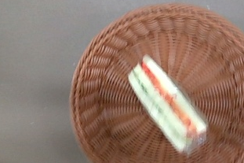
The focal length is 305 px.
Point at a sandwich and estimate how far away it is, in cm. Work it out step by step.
Position in the image: (166, 104)
Opposite edges: (151, 116), (182, 93)
Size in the image = √((182 - 151)² + (116 - 93)²) = 39 px
Actual size ≈ 5.1 cm
Distance = focal length × actual size / size in the image = 305 × 5.1 / 39 = 39.9 cm
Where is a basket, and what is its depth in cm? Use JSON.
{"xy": [104, 136], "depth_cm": 49.1}
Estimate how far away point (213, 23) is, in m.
0.414
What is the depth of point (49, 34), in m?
0.480
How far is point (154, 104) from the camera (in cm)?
40.9
